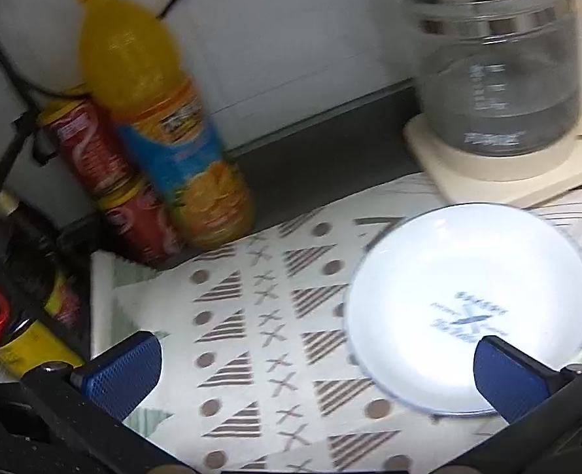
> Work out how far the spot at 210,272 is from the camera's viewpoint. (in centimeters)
That's 46 centimeters.
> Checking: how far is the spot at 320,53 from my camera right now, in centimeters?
47 centimeters or so.
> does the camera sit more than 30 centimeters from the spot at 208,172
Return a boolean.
true
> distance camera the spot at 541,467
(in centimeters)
Roughly 5 centimeters from the viewpoint.
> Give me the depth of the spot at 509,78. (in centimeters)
The camera is 31 centimeters from the spot at 509,78.
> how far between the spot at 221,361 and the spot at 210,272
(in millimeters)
It comes to 102 millimeters.
